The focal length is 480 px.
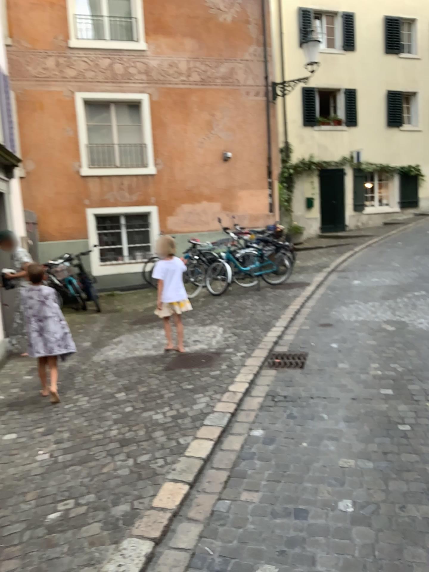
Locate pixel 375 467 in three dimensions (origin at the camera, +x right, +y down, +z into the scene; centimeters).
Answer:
(90, 103, 271)

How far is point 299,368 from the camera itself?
4379 millimetres

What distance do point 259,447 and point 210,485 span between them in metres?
0.49

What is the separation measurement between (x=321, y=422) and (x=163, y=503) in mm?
1304

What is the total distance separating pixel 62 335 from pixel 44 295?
1.35ft

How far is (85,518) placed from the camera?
2.42m

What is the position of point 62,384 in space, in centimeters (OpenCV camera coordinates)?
(-150, 98, 470)

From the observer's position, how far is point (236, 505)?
2.47 meters

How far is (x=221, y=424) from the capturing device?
3361 millimetres

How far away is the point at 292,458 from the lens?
9.43 feet

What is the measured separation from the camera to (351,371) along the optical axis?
13.8 feet

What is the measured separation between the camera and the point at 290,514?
2375 mm

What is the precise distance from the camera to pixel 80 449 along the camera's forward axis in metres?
3.21

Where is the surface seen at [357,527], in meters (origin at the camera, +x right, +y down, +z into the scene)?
(0.67, 1.14, 2.25)

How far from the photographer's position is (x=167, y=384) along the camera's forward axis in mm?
4270

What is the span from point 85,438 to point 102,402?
68 cm
